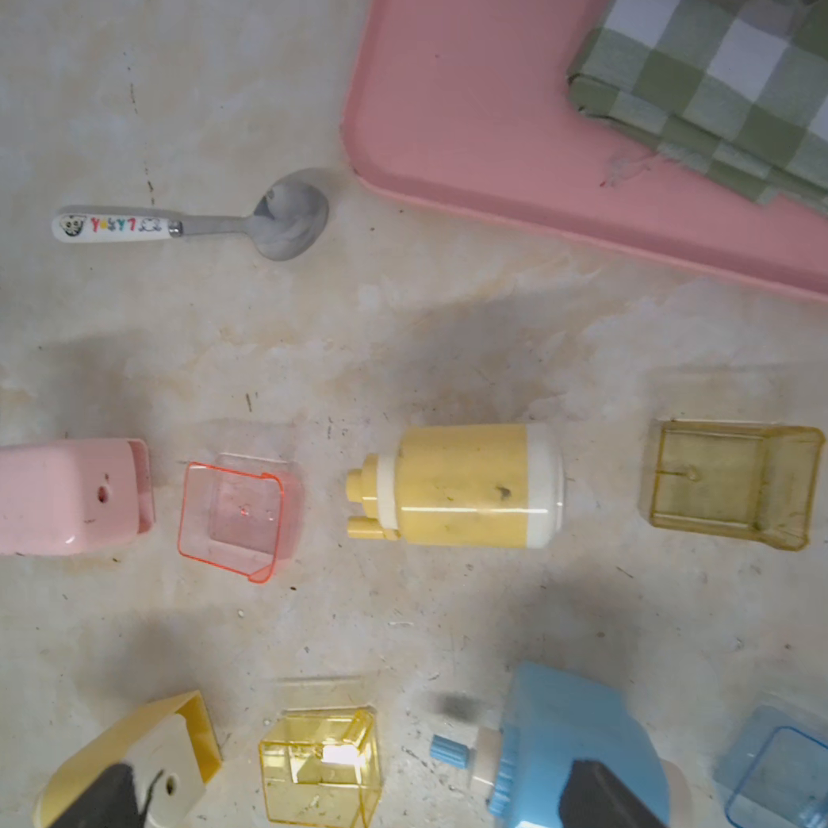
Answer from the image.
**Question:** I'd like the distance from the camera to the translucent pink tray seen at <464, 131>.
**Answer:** 26.8 centimeters.

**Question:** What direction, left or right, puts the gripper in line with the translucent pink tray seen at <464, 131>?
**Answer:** Right.

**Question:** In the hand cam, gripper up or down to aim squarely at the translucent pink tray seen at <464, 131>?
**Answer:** Up.

